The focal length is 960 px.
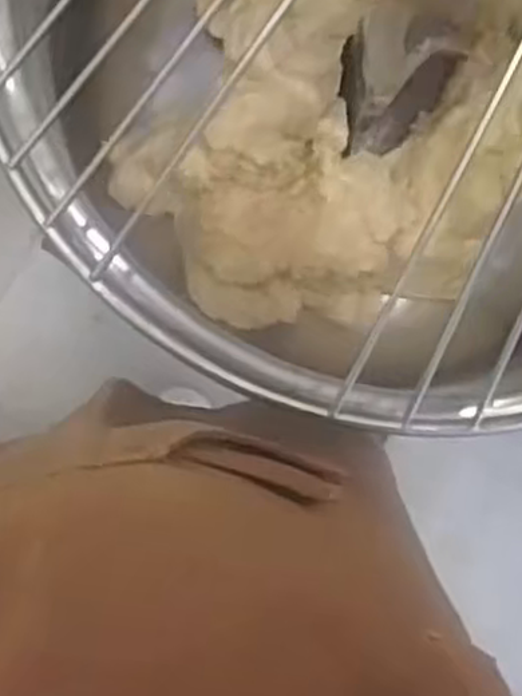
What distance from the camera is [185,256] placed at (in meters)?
1.043

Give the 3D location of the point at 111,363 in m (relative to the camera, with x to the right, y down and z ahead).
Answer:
(-0.229, 0.023, 1.500)

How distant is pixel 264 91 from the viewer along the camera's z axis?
3.159 ft

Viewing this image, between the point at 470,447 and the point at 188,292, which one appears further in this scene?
the point at 470,447

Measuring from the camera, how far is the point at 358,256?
1.002 m

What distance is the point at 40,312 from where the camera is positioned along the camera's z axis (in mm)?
1489

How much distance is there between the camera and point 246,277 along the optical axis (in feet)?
3.393

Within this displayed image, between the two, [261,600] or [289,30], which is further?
[289,30]

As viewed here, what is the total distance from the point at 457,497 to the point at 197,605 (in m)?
1.227

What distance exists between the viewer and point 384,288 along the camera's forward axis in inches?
43.23

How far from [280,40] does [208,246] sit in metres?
0.223

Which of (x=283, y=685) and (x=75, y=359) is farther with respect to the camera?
(x=75, y=359)

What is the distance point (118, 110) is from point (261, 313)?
0.277m

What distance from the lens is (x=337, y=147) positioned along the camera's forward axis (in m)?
1.025

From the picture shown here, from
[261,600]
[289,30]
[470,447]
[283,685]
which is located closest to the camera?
[283,685]

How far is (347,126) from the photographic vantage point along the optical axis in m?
1.028

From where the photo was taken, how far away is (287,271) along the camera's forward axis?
1020mm

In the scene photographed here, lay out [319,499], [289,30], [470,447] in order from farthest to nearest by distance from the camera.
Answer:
1. [470,447]
2. [289,30]
3. [319,499]

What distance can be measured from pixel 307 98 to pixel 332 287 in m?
0.197

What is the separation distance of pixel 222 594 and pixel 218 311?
30.11 inches

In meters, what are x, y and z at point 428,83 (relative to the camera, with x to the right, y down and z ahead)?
(0.192, -0.302, 1.082)

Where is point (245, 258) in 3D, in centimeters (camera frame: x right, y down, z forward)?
(-1.6, -9.5, 102.3)

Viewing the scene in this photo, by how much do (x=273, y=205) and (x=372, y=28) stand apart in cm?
20.9
